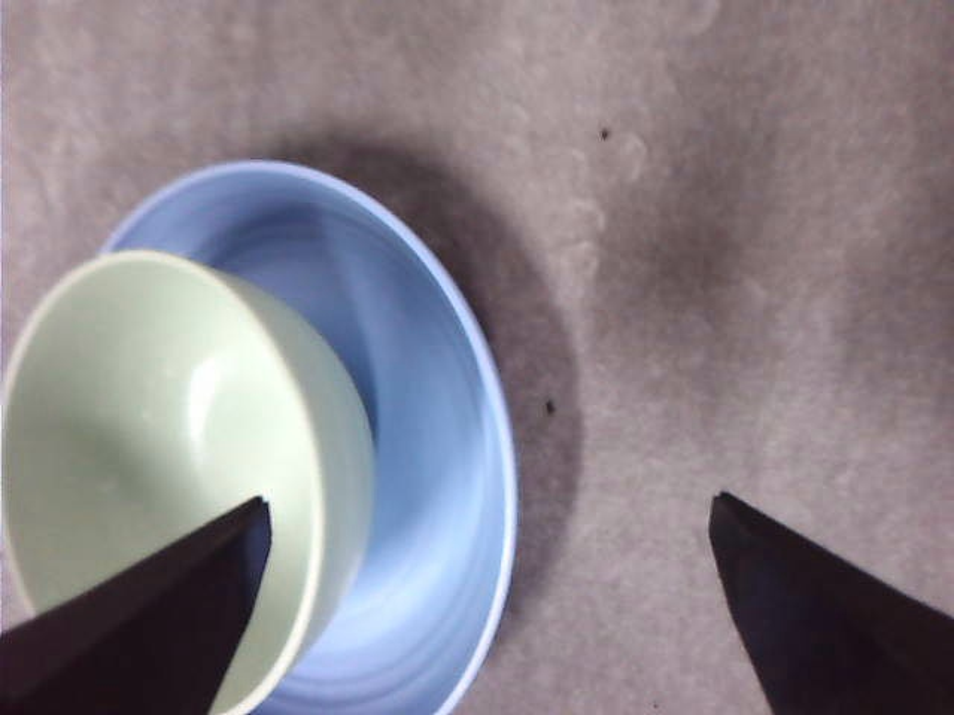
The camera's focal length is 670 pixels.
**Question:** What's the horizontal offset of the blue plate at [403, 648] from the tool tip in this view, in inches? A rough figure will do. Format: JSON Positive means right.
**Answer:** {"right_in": -1}

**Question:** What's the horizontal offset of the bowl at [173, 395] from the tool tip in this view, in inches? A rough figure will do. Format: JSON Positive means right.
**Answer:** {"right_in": -5}

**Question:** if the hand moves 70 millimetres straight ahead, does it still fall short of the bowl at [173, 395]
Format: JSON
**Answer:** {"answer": true}

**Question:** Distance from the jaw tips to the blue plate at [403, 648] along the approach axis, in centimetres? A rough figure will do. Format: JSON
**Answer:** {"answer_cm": 6}

